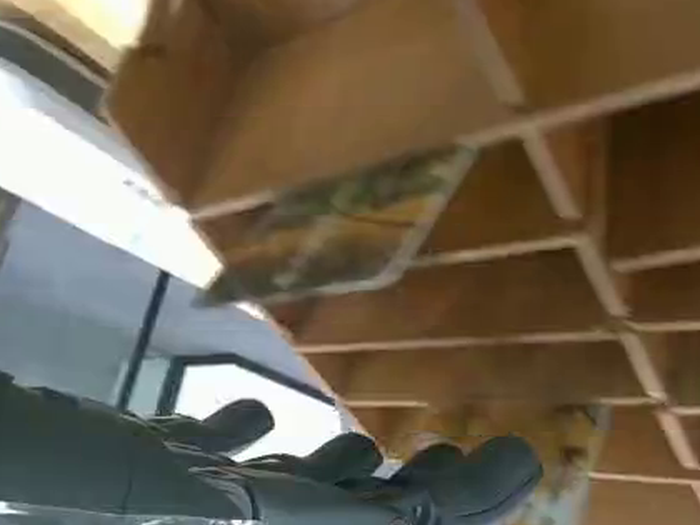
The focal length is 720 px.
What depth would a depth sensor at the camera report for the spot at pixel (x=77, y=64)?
10.7 in
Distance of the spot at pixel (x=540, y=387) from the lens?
7.1 in
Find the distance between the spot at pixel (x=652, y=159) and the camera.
5.7 in
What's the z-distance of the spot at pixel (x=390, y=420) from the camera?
9.0 in
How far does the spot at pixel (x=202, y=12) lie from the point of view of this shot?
7.8 in
